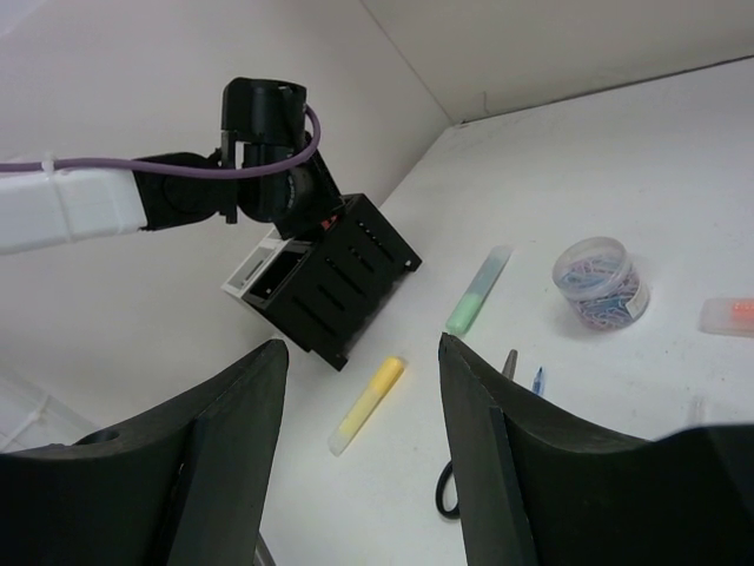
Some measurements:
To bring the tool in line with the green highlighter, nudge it right.
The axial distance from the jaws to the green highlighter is 21.6 cm.
